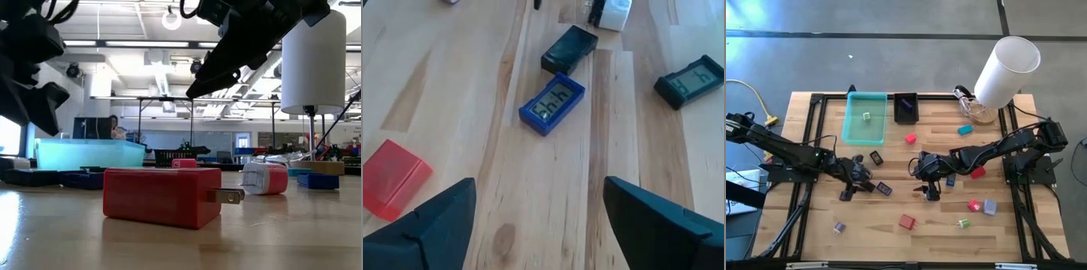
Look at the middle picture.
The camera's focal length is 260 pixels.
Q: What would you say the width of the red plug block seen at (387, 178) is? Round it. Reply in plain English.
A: The red plug block seen at (387, 178) measures 5 cm across.
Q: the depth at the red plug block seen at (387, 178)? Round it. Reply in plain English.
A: The estimated depth of the red plug block seen at (387, 178) from the camera is 21 cm.
